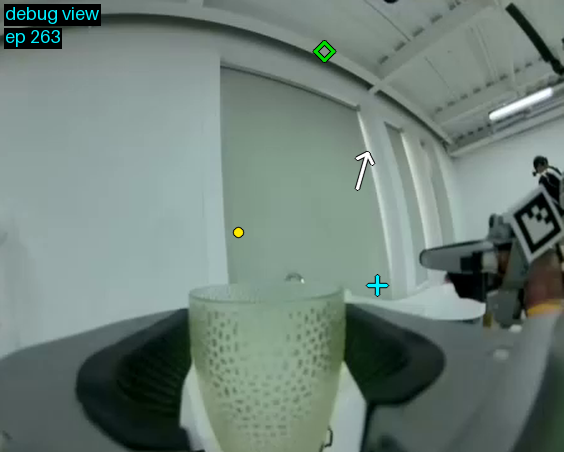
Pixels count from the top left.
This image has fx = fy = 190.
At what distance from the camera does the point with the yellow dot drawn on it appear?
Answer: About 1.14 m.
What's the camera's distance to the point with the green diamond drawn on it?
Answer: About 1.36 m.
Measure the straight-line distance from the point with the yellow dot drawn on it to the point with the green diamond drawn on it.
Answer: About 1.78 m.
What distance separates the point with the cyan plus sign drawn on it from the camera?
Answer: About 1.77 m.
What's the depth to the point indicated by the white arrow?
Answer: About 1.99 m.
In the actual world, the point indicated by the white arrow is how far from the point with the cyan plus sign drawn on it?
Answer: About 1.38 m.
